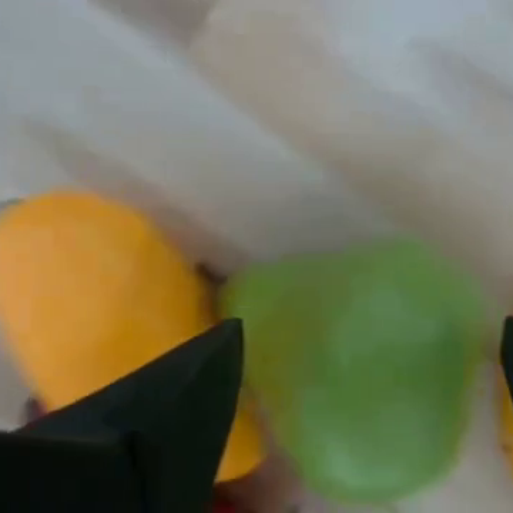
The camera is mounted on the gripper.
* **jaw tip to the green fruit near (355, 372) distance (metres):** 0.021
